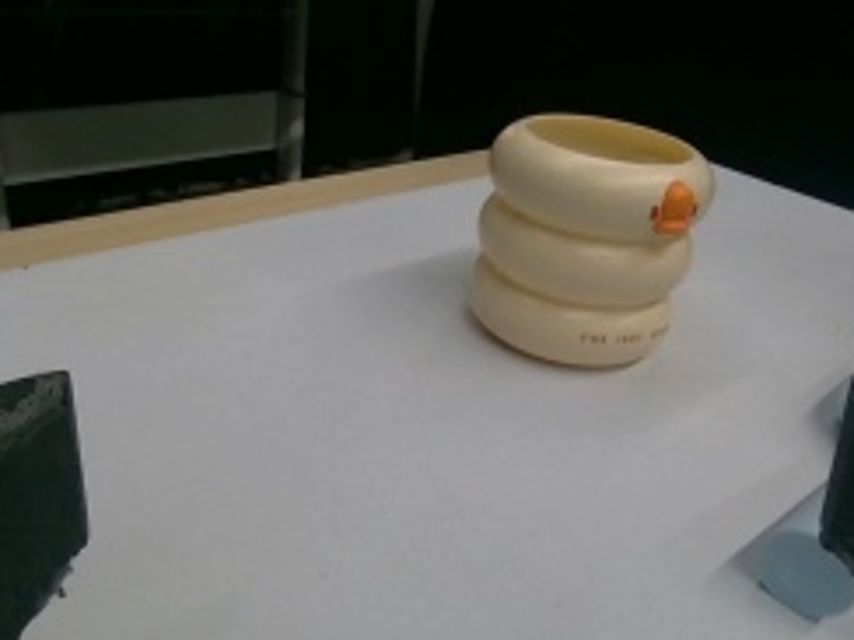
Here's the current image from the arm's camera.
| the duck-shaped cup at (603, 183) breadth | 9.2 cm |
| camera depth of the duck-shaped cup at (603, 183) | 31.3 cm |
